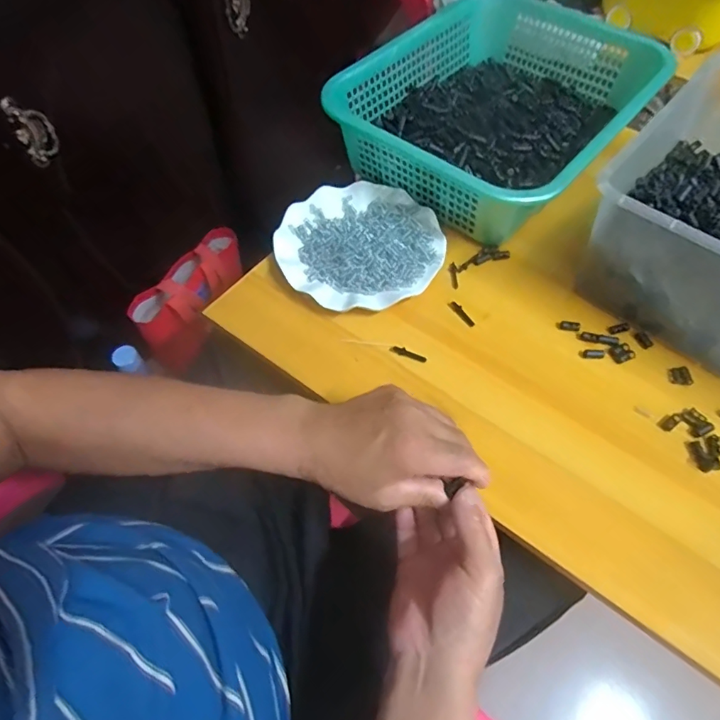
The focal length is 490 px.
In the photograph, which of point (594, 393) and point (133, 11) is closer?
point (594, 393)

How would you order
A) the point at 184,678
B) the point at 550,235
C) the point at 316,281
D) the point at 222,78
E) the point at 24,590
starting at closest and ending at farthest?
the point at 24,590 → the point at 184,678 → the point at 316,281 → the point at 550,235 → the point at 222,78

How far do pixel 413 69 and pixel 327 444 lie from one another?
1.823 ft

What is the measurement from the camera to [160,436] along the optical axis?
34.0 cm

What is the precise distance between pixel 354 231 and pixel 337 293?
3.36 inches

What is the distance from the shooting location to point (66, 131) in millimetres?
657

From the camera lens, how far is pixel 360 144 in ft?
1.890

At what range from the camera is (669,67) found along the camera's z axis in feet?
1.925

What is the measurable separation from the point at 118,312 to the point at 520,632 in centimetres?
93.9

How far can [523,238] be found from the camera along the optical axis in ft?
1.880

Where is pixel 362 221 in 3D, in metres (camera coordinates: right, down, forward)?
(0.003, -0.161, 0.570)

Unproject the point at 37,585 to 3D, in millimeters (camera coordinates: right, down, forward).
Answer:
(-174, 122, 266)

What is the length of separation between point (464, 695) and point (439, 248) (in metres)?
0.407

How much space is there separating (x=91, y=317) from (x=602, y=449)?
3.118 feet

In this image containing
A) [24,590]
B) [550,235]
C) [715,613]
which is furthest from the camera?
[550,235]

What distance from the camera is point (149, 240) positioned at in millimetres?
955

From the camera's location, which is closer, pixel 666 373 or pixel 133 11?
pixel 666 373

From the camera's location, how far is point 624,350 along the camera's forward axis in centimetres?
49.0

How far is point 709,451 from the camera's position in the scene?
436mm

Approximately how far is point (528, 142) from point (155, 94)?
0.529 metres

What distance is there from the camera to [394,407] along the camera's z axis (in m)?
0.344

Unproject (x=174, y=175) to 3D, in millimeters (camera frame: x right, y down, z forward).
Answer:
(-330, -327, 872)
